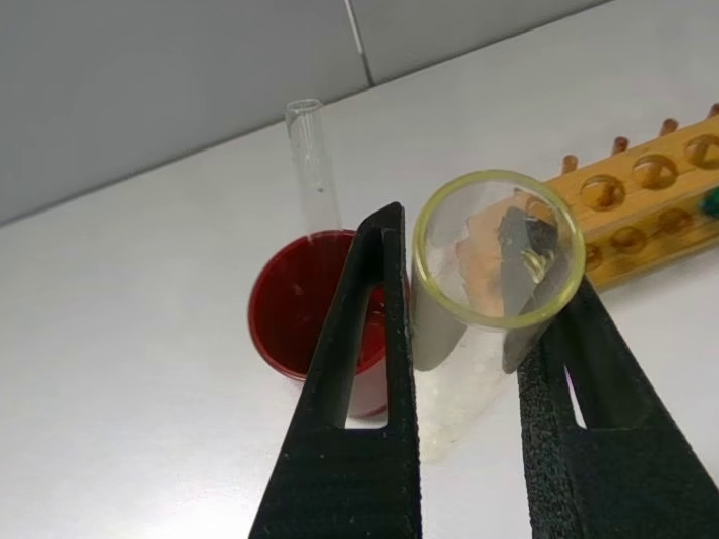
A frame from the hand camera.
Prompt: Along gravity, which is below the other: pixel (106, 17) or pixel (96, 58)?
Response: Pixel (96, 58)

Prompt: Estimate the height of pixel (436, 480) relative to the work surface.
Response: 0.0 cm

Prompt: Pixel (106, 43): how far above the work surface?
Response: 11.6 cm

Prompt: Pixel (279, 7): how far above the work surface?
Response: 9.8 cm

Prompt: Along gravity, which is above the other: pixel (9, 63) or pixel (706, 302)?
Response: Pixel (9, 63)

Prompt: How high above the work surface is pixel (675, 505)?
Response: 30.1 cm

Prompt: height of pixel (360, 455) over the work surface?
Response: 30.1 cm

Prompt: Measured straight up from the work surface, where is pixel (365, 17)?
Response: 6.6 cm

